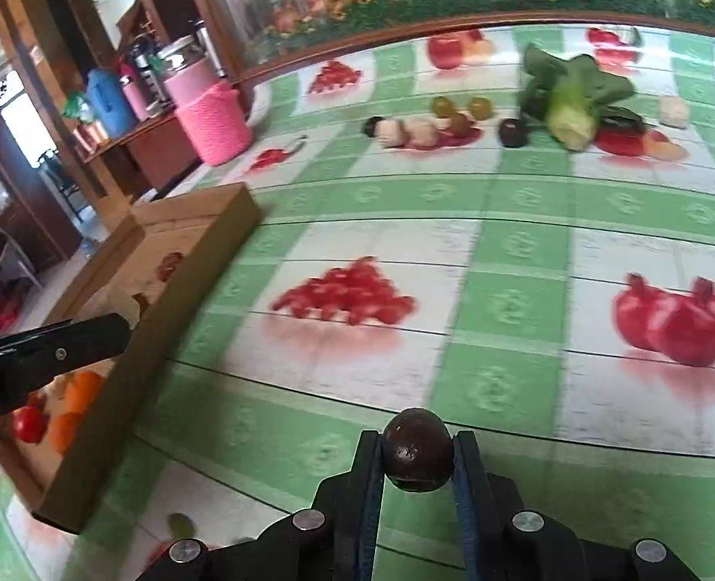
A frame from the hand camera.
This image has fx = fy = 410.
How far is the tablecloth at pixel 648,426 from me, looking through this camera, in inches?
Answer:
around 5.1 inches
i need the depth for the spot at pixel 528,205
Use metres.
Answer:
around 0.249 metres
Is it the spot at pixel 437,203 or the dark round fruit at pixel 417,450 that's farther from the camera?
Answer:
the spot at pixel 437,203
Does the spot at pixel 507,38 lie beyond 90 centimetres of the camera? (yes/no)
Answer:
no
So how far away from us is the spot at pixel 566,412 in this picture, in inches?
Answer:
around 5.9 inches
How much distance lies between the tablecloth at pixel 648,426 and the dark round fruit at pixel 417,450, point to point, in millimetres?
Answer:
around 108 millimetres
